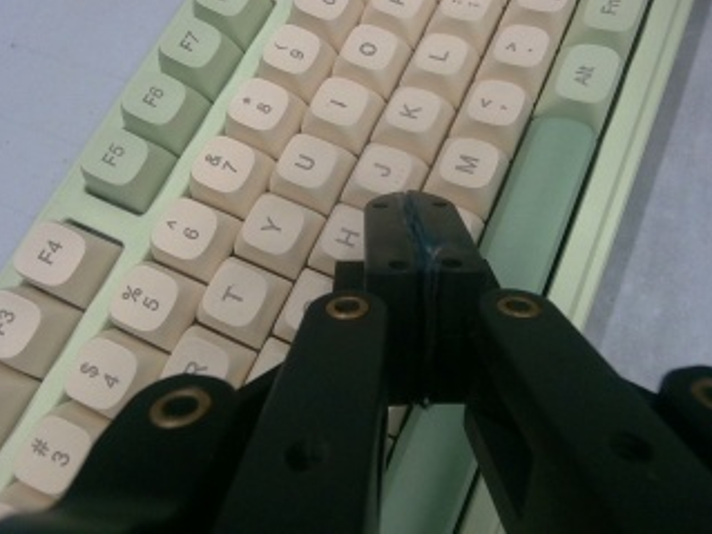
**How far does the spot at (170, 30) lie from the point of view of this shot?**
The depth is 13.7 cm.

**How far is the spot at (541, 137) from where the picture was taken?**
Roughly 11.8 cm from the viewpoint.

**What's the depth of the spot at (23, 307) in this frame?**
Estimated at 11.6 cm.

